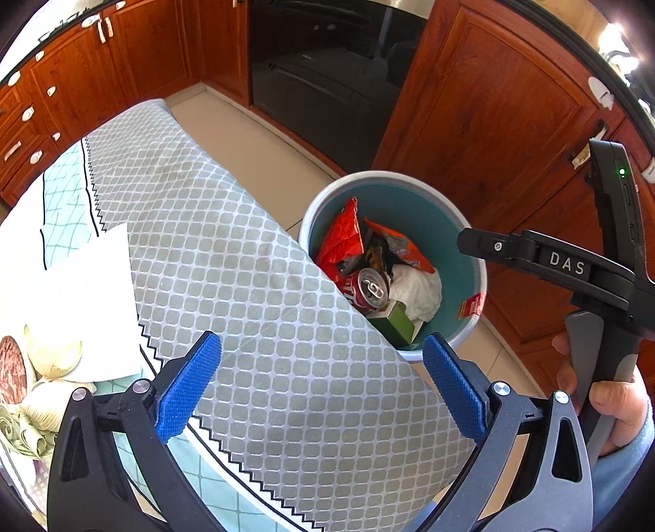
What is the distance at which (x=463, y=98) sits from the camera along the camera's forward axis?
1.080 ft

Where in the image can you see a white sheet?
(82, 303)

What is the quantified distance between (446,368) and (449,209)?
274mm

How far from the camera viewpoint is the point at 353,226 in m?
0.274

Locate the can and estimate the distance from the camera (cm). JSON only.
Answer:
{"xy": [367, 289], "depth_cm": 30.8}

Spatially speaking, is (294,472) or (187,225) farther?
(187,225)

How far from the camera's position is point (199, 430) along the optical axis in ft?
0.408

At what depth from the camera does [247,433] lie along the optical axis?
0.422 ft

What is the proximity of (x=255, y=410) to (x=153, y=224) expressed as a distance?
0.166m

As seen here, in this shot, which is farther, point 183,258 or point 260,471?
point 183,258

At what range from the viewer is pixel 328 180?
2.801 ft

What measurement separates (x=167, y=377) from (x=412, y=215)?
1.145ft

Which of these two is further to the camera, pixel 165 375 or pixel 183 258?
pixel 183 258

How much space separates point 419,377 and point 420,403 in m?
0.020

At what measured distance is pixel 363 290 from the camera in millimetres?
304

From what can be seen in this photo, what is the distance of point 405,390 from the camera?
0.152 m

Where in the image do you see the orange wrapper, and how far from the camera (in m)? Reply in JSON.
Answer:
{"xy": [403, 250], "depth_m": 0.339}

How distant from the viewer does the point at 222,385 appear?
0.459 feet

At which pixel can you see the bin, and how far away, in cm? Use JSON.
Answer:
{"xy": [393, 180], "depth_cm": 30.8}

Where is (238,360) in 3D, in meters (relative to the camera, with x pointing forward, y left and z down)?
(0.148, 0.052, 0.061)

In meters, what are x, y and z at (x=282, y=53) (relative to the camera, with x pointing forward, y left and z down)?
(0.543, 0.111, -0.629)
